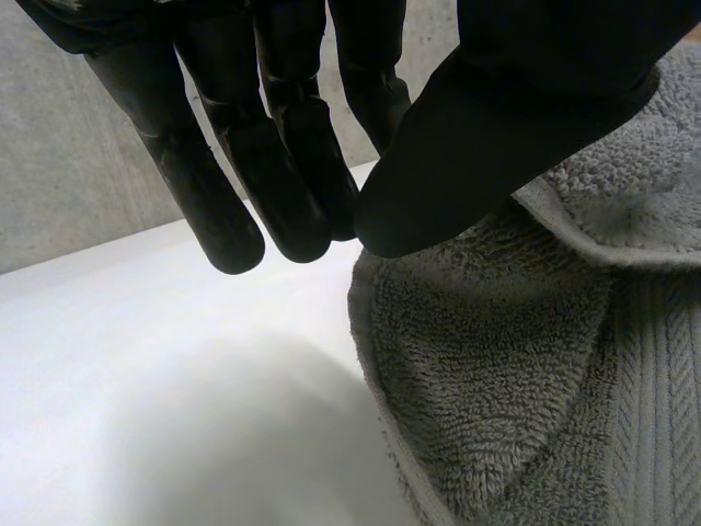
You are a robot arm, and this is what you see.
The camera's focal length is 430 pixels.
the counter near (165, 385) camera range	0.22 metres
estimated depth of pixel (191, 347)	0.26 metres
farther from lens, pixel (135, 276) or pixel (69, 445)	Pixel (135, 276)
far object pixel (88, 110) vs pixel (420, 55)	Pixel (420, 55)
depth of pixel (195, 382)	0.22 metres
